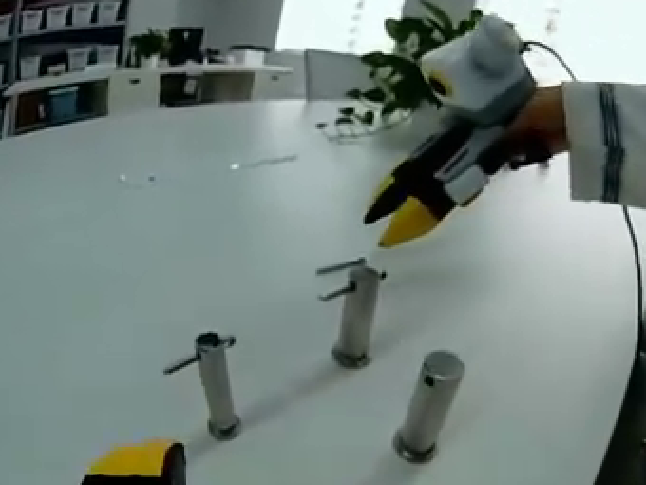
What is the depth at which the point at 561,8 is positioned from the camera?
1.91 m

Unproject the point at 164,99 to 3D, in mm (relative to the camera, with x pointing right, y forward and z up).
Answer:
(-1640, 3646, 1422)

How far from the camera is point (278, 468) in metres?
0.18

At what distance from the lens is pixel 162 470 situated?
0.08 metres

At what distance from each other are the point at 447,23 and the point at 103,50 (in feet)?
15.95

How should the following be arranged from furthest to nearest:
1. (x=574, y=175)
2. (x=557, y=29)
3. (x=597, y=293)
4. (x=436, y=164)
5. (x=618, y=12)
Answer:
(x=557, y=29), (x=618, y=12), (x=597, y=293), (x=436, y=164), (x=574, y=175)

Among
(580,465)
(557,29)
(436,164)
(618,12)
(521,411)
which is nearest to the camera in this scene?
(580,465)

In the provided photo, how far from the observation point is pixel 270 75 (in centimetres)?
318.0

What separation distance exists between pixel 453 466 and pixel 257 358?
13.9cm

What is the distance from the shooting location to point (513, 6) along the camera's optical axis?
84.35 inches

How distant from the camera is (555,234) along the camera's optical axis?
1.689ft

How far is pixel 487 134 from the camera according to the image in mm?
289

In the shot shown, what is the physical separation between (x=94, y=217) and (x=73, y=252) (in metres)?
0.08

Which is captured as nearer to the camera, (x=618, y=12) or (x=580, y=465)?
(x=580, y=465)

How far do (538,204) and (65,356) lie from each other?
0.71 metres

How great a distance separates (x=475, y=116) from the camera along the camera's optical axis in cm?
28.4

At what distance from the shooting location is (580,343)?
28.9 cm

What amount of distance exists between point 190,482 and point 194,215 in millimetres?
316

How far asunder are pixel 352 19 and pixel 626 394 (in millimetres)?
3777

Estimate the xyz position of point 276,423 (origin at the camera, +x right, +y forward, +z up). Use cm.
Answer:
(-2.9, 20.9, -10.0)

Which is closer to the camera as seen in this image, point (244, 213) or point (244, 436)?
point (244, 436)

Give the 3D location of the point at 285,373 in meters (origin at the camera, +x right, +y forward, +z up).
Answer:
(-0.025, 0.244, -0.082)

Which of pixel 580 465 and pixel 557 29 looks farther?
pixel 557 29
